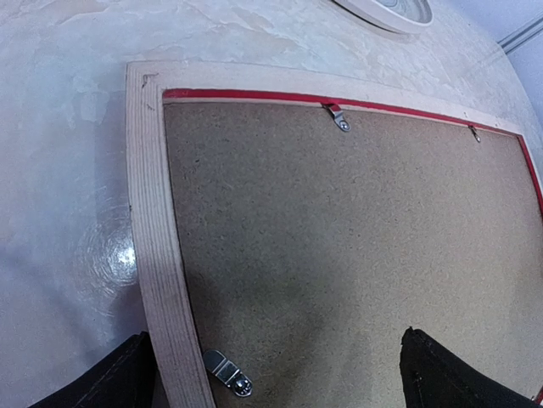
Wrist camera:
Sideways, where's the small metal clip near (217, 365) compared to the fingertips? [millimeters] Positive means right. Answer: -21
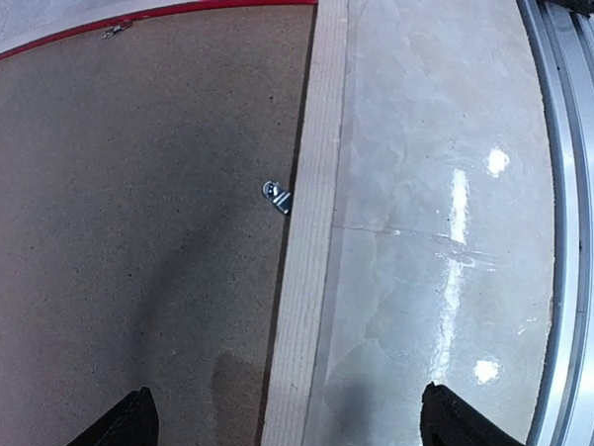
Sideways, where's the small metal clip near (274, 192) compared to the fingertips? [millimeters] Positive means right. Answer: -4
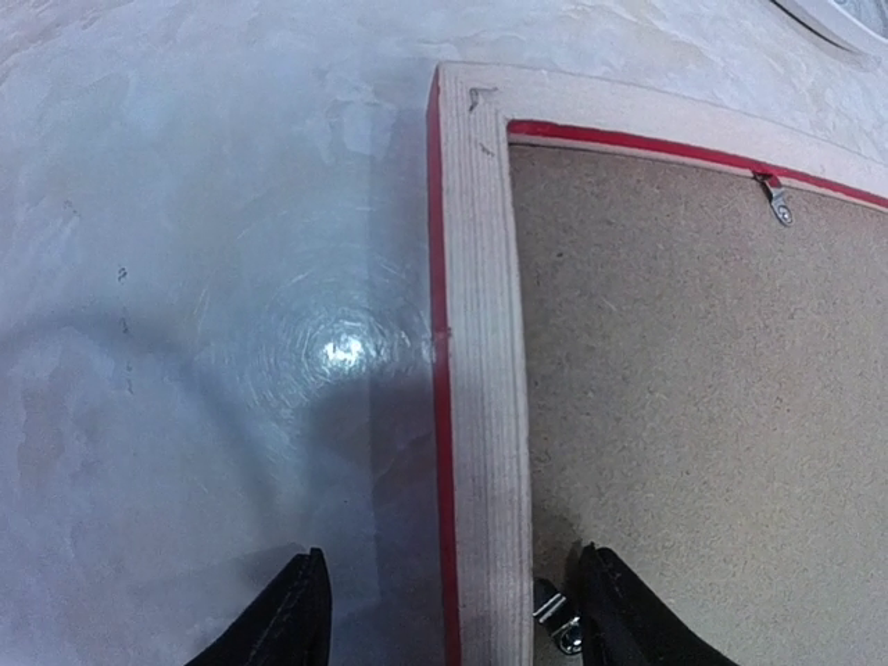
Sideways, where's the metal clip near (772, 186) compared to the fingertips? [millimeters] Positive means right. Answer: +99
